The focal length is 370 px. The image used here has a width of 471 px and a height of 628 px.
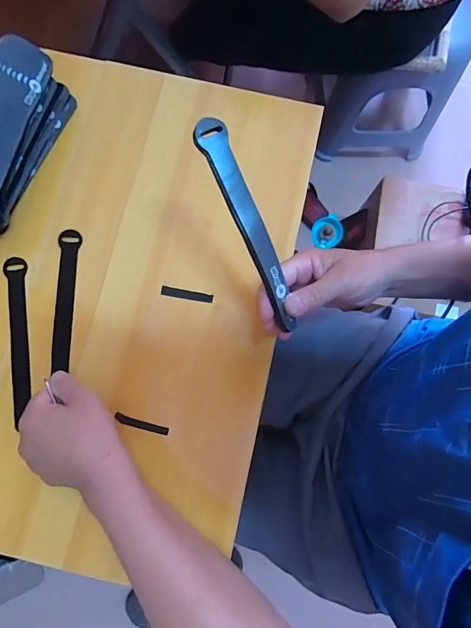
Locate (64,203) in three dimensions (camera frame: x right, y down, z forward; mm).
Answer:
(-216, -139, 461)

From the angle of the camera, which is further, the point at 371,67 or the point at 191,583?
the point at 371,67

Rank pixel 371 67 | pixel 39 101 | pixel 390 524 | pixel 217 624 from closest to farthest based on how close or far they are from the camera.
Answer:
pixel 217 624 < pixel 390 524 < pixel 39 101 < pixel 371 67

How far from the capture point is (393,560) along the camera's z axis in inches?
11.57

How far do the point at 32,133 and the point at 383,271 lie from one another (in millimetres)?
436

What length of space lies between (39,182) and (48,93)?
105mm

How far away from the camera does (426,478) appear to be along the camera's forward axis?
0.935 ft

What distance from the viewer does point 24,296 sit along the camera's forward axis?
434 mm

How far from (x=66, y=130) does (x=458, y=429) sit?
537mm

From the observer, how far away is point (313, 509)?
0.45m

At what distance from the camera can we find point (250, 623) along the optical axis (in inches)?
10.55

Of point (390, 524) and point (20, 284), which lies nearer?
point (390, 524)

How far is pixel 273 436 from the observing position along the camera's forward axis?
569 millimetres

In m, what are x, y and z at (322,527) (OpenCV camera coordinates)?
(0.104, 0.256, 0.438)

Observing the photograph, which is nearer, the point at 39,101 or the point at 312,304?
the point at 312,304

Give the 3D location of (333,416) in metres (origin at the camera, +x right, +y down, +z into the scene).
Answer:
(0.125, 0.129, 0.462)

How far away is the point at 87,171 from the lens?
0.48 meters

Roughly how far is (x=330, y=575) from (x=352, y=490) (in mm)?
122

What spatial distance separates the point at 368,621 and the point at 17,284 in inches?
23.58

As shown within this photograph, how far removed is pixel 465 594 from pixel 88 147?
0.57 metres

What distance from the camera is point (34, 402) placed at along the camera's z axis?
36.2 centimetres

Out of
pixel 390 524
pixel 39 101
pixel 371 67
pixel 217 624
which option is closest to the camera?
pixel 217 624

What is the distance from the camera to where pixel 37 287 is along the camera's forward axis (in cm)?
43.2
